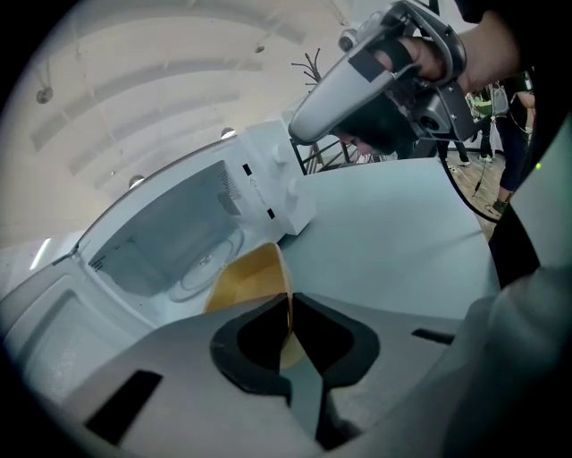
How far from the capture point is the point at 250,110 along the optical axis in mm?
3829

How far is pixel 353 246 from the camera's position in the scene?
0.777 ft

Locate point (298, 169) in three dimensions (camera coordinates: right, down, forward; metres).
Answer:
(0.023, -0.126, 0.284)

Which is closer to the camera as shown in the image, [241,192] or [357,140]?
[357,140]

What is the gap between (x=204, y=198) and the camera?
407mm

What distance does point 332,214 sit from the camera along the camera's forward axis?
0.352 m

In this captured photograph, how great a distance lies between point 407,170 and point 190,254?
83.2cm

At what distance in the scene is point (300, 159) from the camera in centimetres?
114.0

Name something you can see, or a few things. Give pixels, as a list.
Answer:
- bowl (240, 281)
- glass turntable (210, 267)

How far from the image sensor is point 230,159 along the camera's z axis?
0.715 feet

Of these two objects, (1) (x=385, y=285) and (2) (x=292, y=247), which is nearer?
(1) (x=385, y=285)

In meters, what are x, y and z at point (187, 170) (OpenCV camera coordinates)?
(-0.155, -0.087, 0.172)

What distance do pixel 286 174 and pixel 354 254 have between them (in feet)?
0.661

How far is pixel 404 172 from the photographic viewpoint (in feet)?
1.254

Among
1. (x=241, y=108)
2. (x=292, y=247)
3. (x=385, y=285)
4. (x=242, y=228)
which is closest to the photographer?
(x=385, y=285)

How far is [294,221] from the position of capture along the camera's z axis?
29.7 centimetres

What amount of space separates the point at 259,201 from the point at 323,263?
0.568ft

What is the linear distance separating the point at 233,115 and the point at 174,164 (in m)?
5.864
